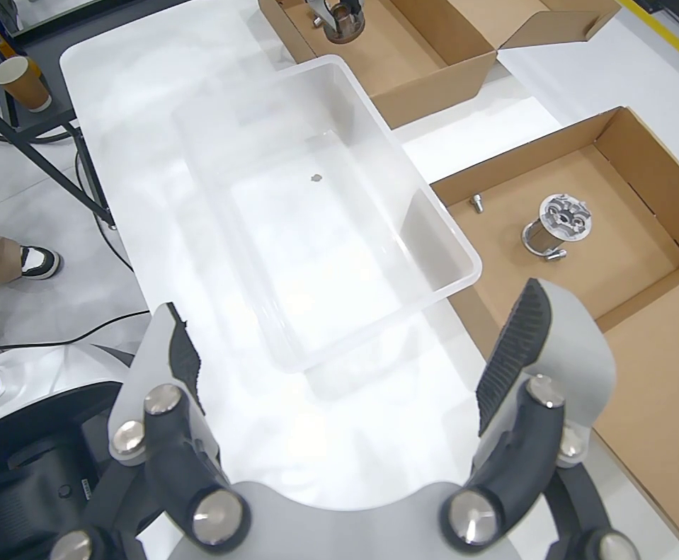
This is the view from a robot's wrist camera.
### Estimate depth: the point at column 508, row 110. Tell me briefly.
Looks like 461 mm.

### How far is the small bolt at column 476, row 202 from me, looking through this camera? Tell me briefly.
Its depth is about 404 mm.

### What's the depth of the point at column 151, row 272 in this frame? Tell me briefly.
Approximately 384 mm.

### Is the point at column 392, row 459 farther from the camera than the point at column 404, row 227, or is it the other way around? Tell me briefly.
I'd go with the point at column 404, row 227.

### If you stretched a string from the point at column 151, row 272 straight to the small bolt at column 476, row 202, how long would it be? Tell me briefly.
They're about 385 mm apart.

### Tell me the distance between the camera and the point at column 403, row 352. Tell me briefly.
Estimated at 359 mm.

